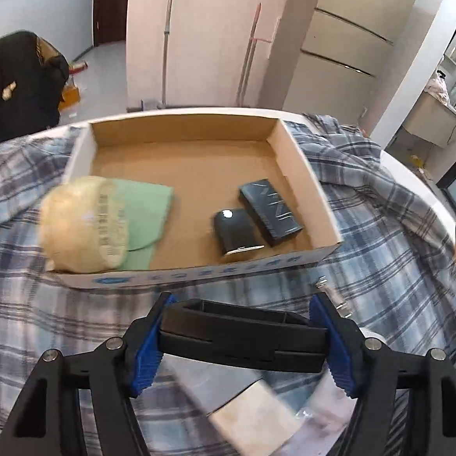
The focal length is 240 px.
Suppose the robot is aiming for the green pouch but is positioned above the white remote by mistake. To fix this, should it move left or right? left
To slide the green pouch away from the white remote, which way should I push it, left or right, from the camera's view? left
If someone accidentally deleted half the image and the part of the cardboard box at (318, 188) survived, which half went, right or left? left
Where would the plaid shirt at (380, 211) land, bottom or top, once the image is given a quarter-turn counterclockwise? top
